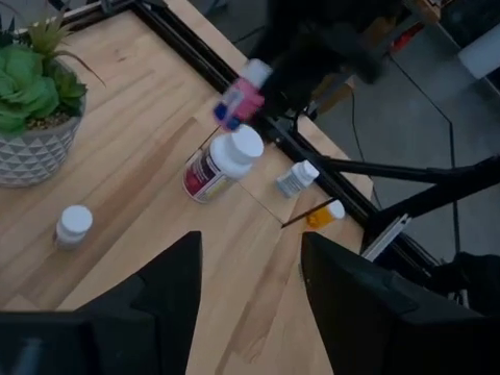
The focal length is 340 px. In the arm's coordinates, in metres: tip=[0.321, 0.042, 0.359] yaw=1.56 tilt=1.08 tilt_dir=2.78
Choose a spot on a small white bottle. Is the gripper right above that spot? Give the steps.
Small white bottle: at (73, 225)
Spot straight below the gripper: below the image
Offset right in the image ≈ -0.030 m
Offset up in the image ≈ 0.143 m
Image right, in the arm's axes = (cos(yaw), sin(yaw)) = (cos(1.56), sin(1.56)) = (0.011, 1.000)
Image up, in the arm's axes = (-sin(yaw), cos(yaw)) = (-1.000, 0.011)
Move = offset right × image right + offset up × image up = -0.030 × (0.011, 1.000) + 0.143 × (-1.000, 0.011) = (-0.143, -0.028) m
Target = tip + move = (0.321, 0.042) + (-0.143, -0.028) = (0.178, 0.014) m
Distance to move = √((-0.143)² + (-0.028)²) = 0.146 m
Lined up (within 0.02 m)? 0.146 ≥ 0.02, so no
